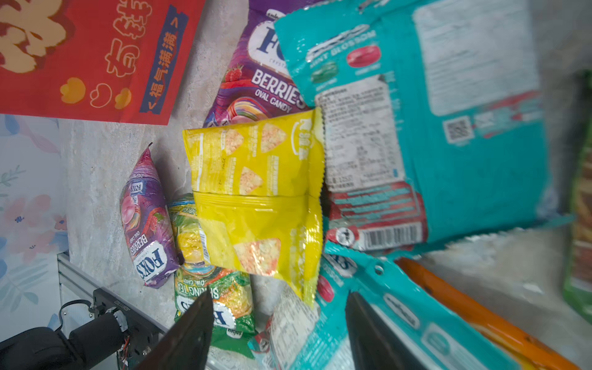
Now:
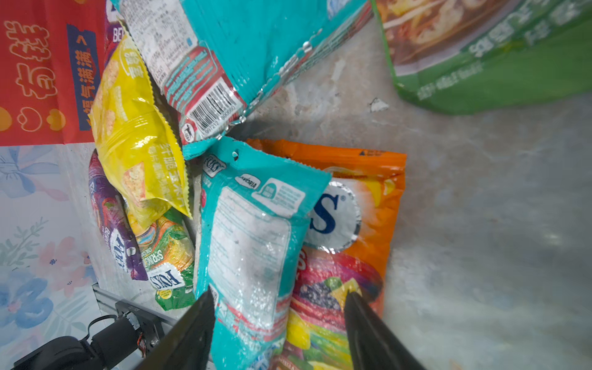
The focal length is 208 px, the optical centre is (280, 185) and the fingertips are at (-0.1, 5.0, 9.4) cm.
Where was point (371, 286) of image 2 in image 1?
out of view
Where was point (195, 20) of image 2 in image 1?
[409, 157]
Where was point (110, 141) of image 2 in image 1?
[242, 200]
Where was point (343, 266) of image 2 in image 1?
out of view
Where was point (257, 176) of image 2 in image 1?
[410, 309]
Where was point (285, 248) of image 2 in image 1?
out of view
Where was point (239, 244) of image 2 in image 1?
out of view
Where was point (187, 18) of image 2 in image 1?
[399, 150]
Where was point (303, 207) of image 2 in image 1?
out of view
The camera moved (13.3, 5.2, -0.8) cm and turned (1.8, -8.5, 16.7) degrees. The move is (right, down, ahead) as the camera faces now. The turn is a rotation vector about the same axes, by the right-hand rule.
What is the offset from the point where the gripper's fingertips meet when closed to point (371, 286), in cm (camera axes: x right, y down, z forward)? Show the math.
Match in image 1: out of view, so can't triangulate
Estimated depth: about 10.6 cm
Right of the camera: about 4.7 cm
Down from the camera: about 4.9 cm
From the fingertips = (right, down, depth) - fingertips = (4.7, 4.9, 10.6) - (-0.1, 5.0, 9.4) = (4.8, -0.1, 1.2) cm
Is that point where the fingertips would close? maybe
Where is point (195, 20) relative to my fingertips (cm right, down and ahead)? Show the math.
Match in image 1: (409, 157)
Lens distortion: small
With the camera's turn undone = (409, 157) rotated by (-1.8, 8.5, -16.7) degrees = (440, 117)
Shift in x = 440 - 195 = 245 px
Pixels from centre = 440 - 280 = 160 px
Depth = (focal length * move right - pixels from centre * move ahead) / shift = (208 * 13.3 - 160 * (-0.8)) / 245 = (2766.4 - (-128)) / 245 = 2894.4 / 245 = 11.8 cm
Right of the camera: about -4.8 cm
Down from the camera: about -8.8 cm
From the fingertips = (right, down, depth) - fingertips = (-4.8, -8.8, 11.8) - (-0.1, 5.0, 9.4) = (-4.7, -13.8, 2.4) cm
Is that point where the fingertips would close? no
